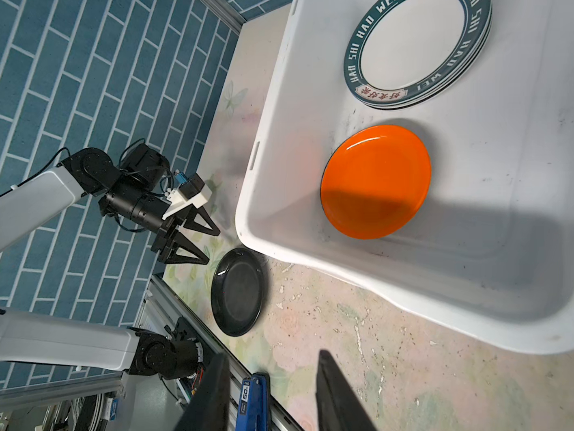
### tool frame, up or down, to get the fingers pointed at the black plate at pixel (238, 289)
down

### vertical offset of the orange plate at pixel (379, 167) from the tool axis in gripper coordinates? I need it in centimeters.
3.7 down

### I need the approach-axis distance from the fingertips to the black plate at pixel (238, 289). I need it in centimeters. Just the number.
34.5

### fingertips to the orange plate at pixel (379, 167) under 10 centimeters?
no

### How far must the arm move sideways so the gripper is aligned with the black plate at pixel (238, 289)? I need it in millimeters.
51 left

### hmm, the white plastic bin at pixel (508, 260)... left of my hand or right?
right

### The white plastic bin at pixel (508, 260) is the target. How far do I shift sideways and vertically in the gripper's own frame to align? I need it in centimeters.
24.6 right / 8.1 down

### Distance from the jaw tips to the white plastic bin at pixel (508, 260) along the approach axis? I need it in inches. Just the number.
6.4

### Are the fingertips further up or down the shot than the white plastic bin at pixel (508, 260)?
down

